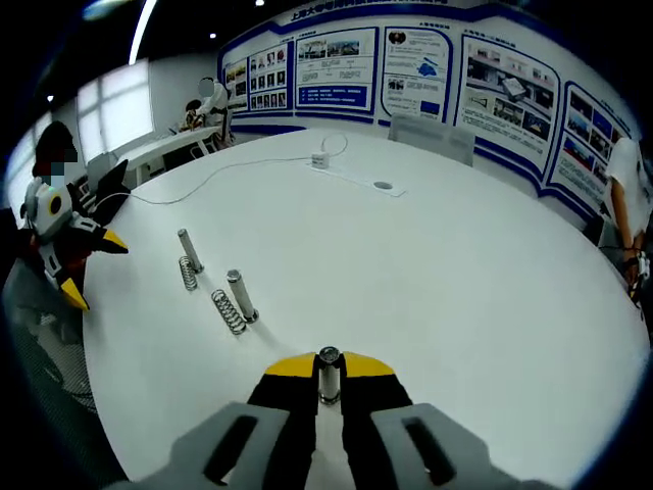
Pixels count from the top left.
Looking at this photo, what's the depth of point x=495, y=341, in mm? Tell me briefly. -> Estimated at 165 mm.
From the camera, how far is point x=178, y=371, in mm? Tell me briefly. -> 135 mm.
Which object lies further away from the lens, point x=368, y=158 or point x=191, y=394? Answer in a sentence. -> My answer is point x=368, y=158.
